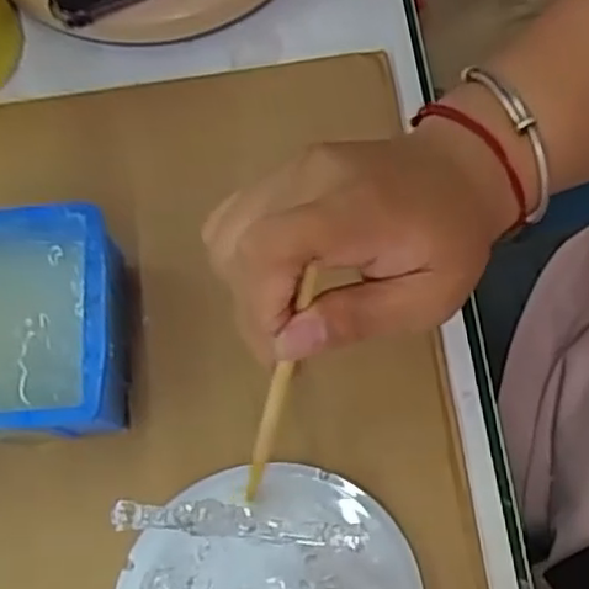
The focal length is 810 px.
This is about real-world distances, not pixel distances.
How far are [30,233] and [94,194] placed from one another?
0.209 ft

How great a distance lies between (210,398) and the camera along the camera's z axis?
41.0cm

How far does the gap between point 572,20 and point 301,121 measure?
0.158 meters

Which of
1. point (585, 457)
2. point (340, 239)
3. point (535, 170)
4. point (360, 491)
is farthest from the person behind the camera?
point (585, 457)

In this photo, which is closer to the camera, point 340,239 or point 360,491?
point 340,239

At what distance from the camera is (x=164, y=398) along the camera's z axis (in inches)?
16.07

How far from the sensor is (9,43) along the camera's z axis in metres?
0.469

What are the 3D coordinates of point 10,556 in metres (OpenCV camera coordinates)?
(-0.133, 0.125, 0.399)

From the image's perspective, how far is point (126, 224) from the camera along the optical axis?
42.1 centimetres

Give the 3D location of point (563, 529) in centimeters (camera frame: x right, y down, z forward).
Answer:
(14.3, 12.5, 40.7)

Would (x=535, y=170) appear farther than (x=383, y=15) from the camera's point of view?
No

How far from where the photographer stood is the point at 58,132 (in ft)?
1.468

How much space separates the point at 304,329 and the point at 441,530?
132 mm

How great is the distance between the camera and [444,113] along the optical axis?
32.2 centimetres

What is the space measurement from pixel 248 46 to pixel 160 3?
46mm

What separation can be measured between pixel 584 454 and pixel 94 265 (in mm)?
257

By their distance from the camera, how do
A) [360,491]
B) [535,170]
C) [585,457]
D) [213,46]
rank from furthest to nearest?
[213,46], [585,457], [360,491], [535,170]

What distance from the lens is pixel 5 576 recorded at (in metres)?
0.396

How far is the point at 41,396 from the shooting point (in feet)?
1.203

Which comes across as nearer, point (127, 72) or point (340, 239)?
point (340, 239)

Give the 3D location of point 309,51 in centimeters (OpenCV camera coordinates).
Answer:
(1.1, -13.0, 46.8)

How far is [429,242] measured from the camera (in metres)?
0.267

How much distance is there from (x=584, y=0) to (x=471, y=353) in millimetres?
156
